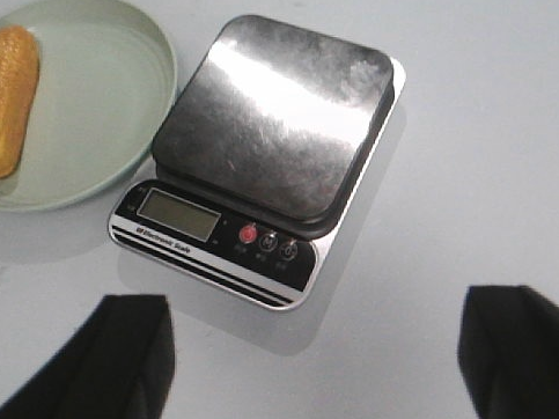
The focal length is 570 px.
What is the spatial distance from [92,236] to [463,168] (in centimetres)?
26.7

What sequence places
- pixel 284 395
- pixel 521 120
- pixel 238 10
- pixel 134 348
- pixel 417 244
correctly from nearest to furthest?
pixel 134 348
pixel 284 395
pixel 417 244
pixel 521 120
pixel 238 10

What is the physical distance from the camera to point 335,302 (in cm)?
37.0

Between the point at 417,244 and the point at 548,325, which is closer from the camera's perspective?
the point at 548,325

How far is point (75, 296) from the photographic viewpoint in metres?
0.395

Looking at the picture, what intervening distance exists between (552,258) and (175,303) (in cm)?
24.7

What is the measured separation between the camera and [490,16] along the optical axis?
0.455 meters

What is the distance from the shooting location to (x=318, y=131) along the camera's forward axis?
381mm

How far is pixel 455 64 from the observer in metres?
0.439

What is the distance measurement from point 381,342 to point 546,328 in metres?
0.270

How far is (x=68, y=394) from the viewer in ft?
0.276

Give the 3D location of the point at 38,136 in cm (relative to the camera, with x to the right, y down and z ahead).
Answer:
(-18.5, -5.7, 44.7)

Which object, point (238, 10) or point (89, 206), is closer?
point (89, 206)

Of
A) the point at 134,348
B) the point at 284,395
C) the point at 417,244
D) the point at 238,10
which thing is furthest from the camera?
the point at 238,10

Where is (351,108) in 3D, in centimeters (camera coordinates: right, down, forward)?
(4.9, -6.9, 38.5)

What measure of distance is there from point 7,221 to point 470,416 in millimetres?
339

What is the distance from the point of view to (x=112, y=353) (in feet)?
0.305

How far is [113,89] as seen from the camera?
458mm

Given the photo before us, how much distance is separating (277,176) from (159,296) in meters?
0.264

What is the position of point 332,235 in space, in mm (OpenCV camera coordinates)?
(34, 17, 364)

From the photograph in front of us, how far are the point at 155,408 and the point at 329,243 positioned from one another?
26.9 cm

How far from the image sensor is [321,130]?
1.249 ft
